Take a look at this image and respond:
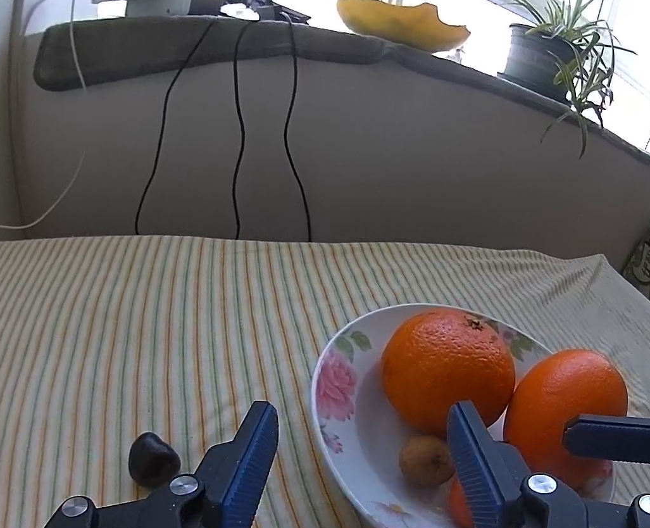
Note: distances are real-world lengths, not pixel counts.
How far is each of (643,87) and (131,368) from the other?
2.201m

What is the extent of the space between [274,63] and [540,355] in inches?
15.24

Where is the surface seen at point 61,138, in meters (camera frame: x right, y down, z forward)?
(-0.320, -0.160, 0.375)

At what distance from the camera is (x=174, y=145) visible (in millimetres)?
412

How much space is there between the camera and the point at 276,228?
516mm

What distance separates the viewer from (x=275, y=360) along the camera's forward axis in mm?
230

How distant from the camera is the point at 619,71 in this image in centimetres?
123.3

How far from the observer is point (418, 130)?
0.478m

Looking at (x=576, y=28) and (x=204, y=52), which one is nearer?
(x=204, y=52)

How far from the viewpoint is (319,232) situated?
54.4 centimetres

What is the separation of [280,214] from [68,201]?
0.926 feet

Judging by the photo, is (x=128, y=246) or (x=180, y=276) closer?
(x=180, y=276)

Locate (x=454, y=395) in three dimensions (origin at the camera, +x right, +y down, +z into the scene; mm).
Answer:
(60, 60, 165)

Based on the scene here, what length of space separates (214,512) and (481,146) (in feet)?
1.809

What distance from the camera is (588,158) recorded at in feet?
1.811

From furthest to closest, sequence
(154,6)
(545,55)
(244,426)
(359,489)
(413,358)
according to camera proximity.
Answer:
(545,55) > (154,6) > (413,358) > (359,489) > (244,426)

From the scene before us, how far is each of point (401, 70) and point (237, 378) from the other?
0.400 m

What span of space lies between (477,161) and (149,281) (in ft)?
1.502

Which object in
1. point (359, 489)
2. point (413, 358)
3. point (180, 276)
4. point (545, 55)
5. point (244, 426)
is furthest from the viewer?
point (545, 55)

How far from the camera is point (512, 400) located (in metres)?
0.169

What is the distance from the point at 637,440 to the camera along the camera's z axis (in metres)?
0.100

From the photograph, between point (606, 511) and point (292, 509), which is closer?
point (606, 511)

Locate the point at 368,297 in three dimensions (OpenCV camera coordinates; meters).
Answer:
(0.034, 0.026, 0.300)
